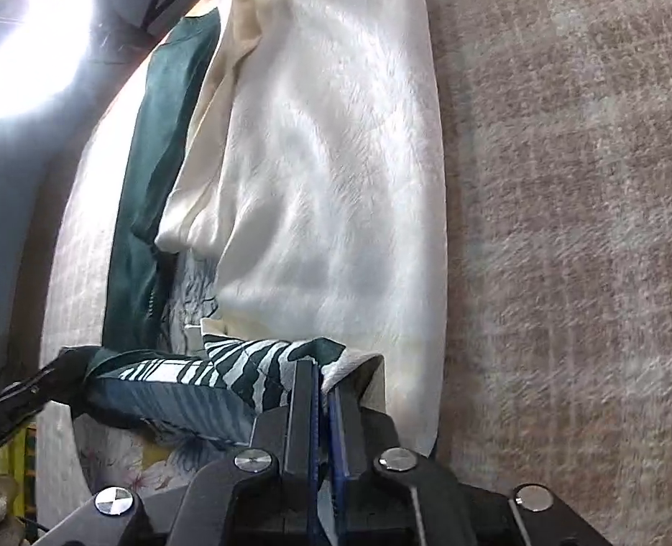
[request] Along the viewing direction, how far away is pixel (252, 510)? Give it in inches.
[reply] 2.9 in
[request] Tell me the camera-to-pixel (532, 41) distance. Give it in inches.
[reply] 5.5 in
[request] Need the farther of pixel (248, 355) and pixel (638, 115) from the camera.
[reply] Pixel (248, 355)
